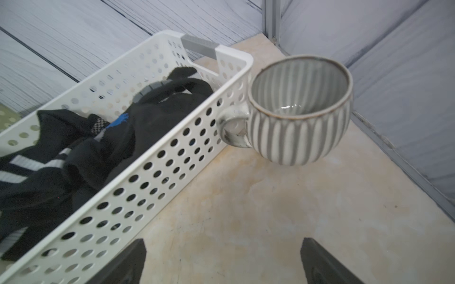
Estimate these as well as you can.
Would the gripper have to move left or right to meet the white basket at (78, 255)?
left
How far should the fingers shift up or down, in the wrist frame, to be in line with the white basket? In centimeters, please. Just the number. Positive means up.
-4.4
